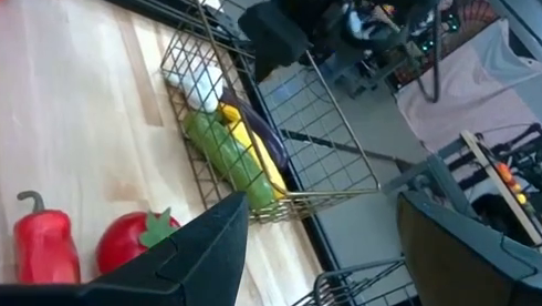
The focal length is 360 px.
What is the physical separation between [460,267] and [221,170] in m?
0.372

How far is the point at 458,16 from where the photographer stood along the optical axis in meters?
3.921

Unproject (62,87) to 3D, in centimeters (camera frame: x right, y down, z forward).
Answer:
(-20.5, -6.5, 37.0)

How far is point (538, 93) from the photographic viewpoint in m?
3.551

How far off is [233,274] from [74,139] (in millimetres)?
316

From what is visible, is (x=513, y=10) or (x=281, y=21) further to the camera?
(x=513, y=10)

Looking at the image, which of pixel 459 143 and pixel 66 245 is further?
pixel 459 143

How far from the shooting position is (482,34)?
383.9 cm

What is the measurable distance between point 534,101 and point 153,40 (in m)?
4.255

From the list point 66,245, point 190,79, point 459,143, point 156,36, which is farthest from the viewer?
point 459,143

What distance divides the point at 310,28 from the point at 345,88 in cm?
332.5

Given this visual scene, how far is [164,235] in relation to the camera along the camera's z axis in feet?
0.918

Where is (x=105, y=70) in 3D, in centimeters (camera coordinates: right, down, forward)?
(-18.7, -9.4, 42.3)

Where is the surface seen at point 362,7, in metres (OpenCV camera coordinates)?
(0.094, -0.148, 0.360)

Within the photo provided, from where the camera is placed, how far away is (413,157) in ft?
12.939

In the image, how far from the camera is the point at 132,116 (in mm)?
411

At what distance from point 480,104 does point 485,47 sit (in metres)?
0.642

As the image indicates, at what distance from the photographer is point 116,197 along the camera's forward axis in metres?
0.344

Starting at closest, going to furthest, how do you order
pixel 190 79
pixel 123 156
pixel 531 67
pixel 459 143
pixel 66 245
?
pixel 66 245, pixel 123 156, pixel 190 79, pixel 459 143, pixel 531 67

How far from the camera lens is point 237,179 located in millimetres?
432

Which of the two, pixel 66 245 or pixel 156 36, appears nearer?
pixel 66 245

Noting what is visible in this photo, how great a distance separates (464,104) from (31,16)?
434.4cm

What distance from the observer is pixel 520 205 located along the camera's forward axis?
7.795ft
